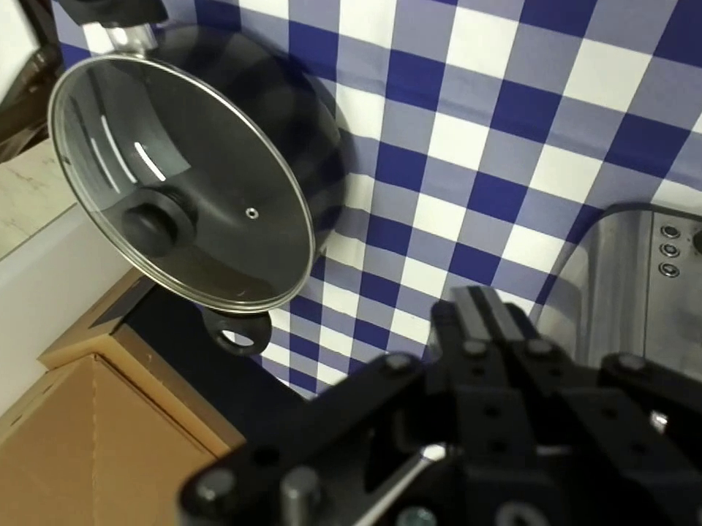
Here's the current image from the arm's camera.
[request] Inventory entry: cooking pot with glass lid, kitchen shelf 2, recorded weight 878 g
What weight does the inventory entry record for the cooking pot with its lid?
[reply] 878 g
[request] Need the closer of point x=667, y=324 and point x=72, y=391 to the camera. Answer in a sentence.
[reply] Of point x=72, y=391 and point x=667, y=324, the one nearer the lens is point x=667, y=324.
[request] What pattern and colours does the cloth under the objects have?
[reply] Blue and white checks
[request] Is the silver toaster at x=681, y=321 set back farther from the camera than point x=608, y=196? Yes or no?
[reply] no
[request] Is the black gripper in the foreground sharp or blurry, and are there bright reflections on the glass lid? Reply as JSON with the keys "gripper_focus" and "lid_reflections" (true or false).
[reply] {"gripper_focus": "blurry", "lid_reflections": true}
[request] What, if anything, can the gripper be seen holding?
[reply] The gripper doesn't appear to be holding anything.
